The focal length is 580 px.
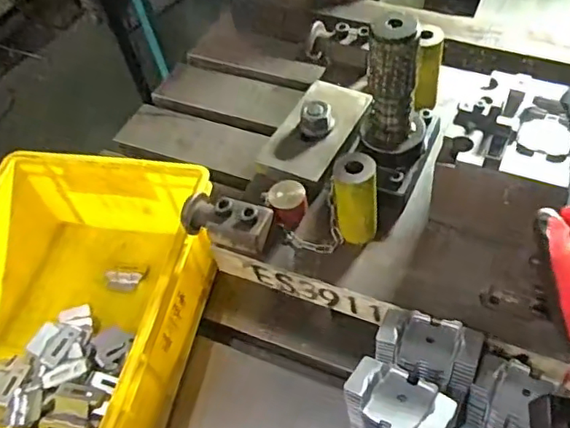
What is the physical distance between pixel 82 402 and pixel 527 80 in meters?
0.57

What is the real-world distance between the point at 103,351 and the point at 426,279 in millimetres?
379

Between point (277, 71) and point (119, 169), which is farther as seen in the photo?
point (277, 71)

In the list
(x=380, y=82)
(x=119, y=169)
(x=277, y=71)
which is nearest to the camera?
(x=380, y=82)

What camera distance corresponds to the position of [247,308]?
0.73 meters

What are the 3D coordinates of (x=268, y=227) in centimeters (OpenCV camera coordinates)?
(-1.5, 1.7, 59.6)

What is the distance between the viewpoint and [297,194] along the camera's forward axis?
2.008 ft

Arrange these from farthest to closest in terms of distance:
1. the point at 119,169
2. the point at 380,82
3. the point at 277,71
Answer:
the point at 277,71, the point at 119,169, the point at 380,82

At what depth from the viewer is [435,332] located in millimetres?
519

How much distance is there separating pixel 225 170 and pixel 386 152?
0.31 metres

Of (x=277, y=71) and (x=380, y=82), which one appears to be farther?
(x=277, y=71)

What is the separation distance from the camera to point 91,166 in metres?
0.74

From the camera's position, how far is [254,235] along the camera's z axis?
589 millimetres

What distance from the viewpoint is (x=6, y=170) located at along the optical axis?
749 mm

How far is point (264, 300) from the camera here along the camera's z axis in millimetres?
724

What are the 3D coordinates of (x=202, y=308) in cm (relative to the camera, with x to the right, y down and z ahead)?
(-9.9, 12.0, 72.8)

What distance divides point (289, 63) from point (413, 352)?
2.308 ft

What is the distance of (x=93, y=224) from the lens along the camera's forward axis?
821mm

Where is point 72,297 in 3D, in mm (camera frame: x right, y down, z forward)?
(-269, 112, 769)

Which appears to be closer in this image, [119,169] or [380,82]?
[380,82]

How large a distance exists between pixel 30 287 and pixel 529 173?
0.64 m

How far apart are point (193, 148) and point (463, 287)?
0.51 metres

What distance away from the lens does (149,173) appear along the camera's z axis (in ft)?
2.36
